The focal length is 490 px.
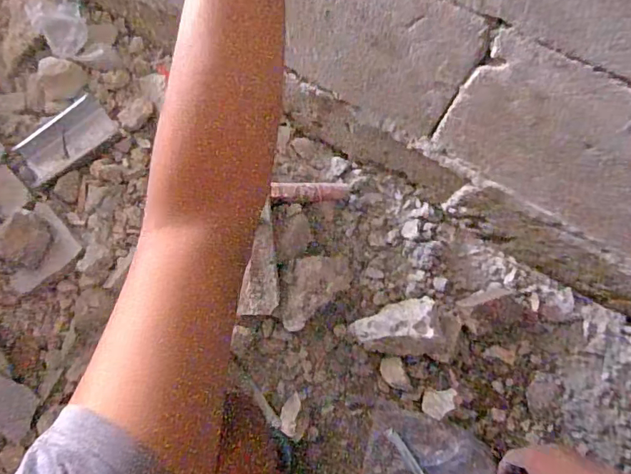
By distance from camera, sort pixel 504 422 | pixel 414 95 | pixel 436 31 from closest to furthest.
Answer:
pixel 436 31 → pixel 414 95 → pixel 504 422

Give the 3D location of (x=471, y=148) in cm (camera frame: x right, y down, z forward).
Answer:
(16.7, -9.7, 55.5)

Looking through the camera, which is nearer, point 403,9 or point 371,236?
point 403,9

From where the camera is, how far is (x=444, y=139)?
0.562 metres

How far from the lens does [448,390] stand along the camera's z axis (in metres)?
0.655

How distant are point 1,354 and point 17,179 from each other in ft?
0.809

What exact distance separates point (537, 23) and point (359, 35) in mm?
168

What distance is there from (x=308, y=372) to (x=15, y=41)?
646mm

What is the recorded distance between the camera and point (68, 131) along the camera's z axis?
0.701 metres

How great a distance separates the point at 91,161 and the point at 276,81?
0.495 meters

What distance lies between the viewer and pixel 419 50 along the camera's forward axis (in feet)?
1.522

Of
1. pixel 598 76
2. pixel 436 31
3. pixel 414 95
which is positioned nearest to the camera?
pixel 598 76

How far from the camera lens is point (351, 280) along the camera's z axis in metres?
0.693

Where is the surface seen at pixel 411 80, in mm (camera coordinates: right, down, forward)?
(95, -158, 507)

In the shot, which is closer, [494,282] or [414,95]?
[414,95]

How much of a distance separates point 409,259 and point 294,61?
31.4cm

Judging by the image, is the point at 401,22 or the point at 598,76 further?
the point at 401,22

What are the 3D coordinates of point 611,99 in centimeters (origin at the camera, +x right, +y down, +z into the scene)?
(22.6, -10.6, 40.4)

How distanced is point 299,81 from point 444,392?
0.436 metres

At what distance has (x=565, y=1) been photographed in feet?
1.158

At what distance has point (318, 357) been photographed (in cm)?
66.7

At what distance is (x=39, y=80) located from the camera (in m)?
0.691

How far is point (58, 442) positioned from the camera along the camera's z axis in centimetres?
21.9
